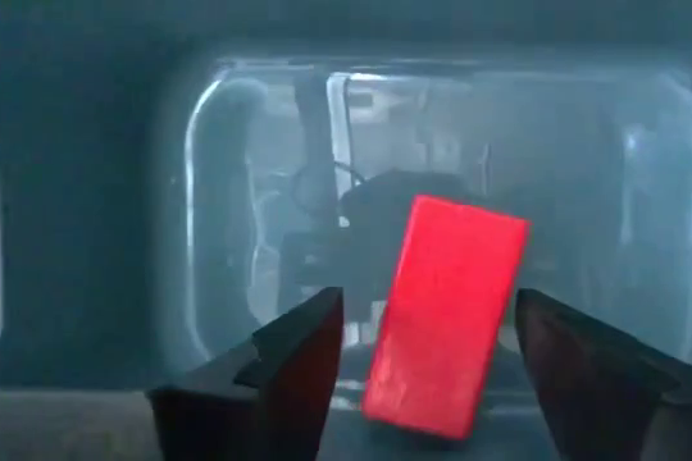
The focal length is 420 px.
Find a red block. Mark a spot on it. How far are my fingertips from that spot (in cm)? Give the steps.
Where the fingertips would meet: pixel (433, 306), depth ≈ 11.0 cm
Red block: pixel (445, 311), depth ≈ 11.0 cm
Forward = object depth - fingertip depth = 11.0 - 11.0 = 0.0 cm
Right of the fingertips ≈ 0.3 cm
Down from the fingertips ≈ 0.2 cm
Straight-line distance = √(forward² + right² + down²) = √(0.0² + 0.3² + 0.2²) = 0.4 cm
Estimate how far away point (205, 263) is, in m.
0.14
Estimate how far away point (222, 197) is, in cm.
14.2
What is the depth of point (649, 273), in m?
0.14
